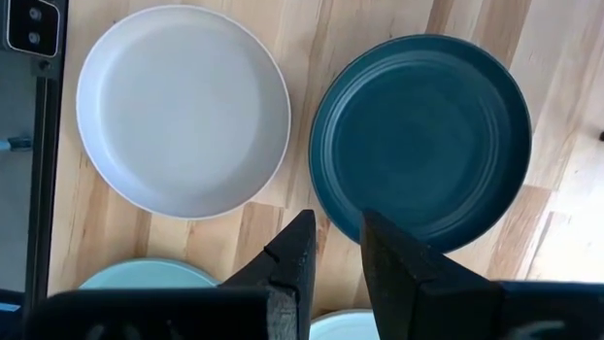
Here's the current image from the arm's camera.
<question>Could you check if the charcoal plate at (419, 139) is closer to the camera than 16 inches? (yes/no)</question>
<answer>Yes.</answer>
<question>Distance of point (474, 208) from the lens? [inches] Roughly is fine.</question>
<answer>12</answer>
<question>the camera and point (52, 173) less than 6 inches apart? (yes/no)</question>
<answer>No.</answer>
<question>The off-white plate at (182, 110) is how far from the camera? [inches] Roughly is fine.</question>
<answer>12</answer>
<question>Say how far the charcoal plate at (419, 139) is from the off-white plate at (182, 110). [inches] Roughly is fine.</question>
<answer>9</answer>
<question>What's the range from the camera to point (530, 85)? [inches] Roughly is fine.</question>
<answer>12</answer>
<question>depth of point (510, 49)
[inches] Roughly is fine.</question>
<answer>11</answer>
